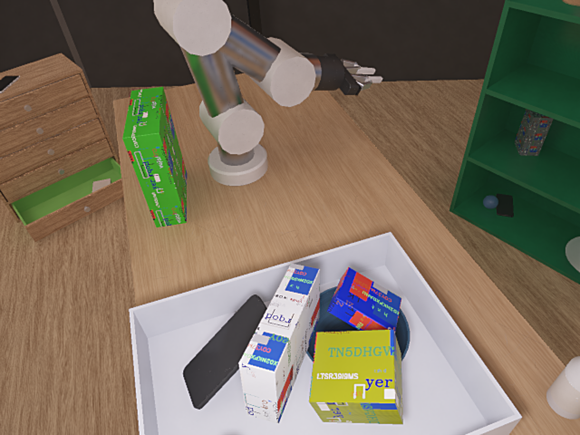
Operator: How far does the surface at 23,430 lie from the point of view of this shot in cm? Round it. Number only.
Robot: 142
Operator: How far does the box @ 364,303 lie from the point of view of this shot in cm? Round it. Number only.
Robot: 57
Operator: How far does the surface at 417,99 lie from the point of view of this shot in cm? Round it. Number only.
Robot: 275
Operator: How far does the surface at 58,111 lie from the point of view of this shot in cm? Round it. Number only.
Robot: 199
